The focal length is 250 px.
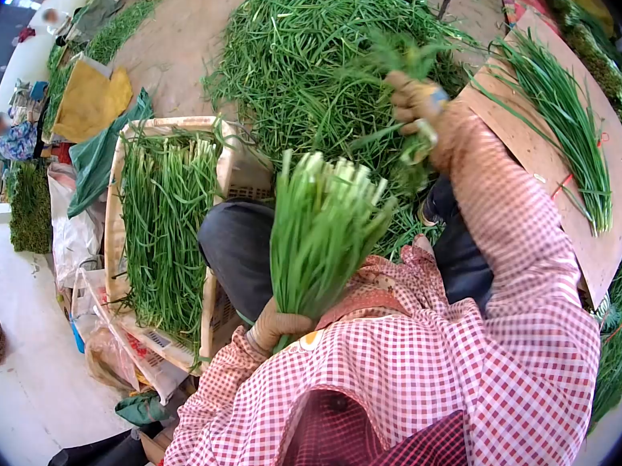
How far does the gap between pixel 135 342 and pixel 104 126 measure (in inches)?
51.24

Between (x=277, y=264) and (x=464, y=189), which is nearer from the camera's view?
(x=464, y=189)

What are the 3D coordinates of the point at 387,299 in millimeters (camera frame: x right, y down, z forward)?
(104, 90, 313)

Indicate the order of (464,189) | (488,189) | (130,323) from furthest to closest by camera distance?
(130,323) → (464,189) → (488,189)

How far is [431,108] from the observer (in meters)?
0.236

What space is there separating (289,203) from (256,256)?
126 mm

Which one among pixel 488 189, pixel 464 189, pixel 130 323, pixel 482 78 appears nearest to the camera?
pixel 488 189

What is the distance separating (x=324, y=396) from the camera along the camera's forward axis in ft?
0.577

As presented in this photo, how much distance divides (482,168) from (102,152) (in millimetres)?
1403

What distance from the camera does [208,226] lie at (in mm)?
405

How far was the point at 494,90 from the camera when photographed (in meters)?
0.284

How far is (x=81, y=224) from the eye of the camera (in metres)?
0.964

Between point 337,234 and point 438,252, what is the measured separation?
20.8 centimetres

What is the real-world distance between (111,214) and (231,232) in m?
0.555

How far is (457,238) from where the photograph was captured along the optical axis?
365 millimetres

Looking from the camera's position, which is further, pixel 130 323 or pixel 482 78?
pixel 130 323

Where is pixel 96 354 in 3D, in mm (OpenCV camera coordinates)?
(-824, 479, 583)

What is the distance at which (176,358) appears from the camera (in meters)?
0.574

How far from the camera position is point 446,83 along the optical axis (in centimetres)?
61.5

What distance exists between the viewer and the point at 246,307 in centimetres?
39.8

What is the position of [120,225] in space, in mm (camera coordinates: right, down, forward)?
(-643, -24, 647)

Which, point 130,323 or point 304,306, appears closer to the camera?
point 304,306

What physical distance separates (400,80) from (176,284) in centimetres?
66.8
